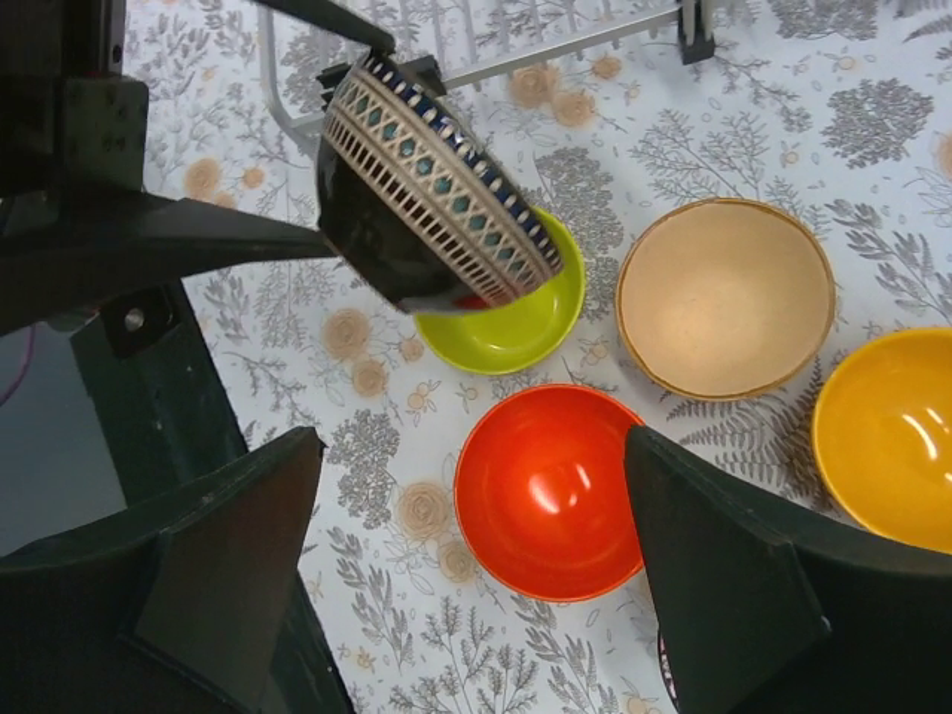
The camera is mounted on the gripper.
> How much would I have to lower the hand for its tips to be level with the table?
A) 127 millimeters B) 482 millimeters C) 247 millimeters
C)
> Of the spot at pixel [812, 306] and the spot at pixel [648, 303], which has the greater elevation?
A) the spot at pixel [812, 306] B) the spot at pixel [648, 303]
A)
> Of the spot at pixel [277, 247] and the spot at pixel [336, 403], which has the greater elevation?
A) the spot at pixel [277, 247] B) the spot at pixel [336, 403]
A)
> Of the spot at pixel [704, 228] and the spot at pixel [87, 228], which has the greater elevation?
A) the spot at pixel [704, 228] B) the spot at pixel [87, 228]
B)
